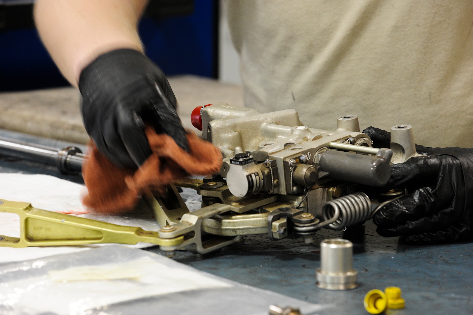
The physical width of the black nitrile glove at x=127, y=106 comes out to 10.5cm.
The range from the camera to the silver metal bushing is 77.0cm.
The direct distance between the grey metal tube at x=355, y=167 and the orange cleaning rag at x=150, y=173 works out to 22.2cm.
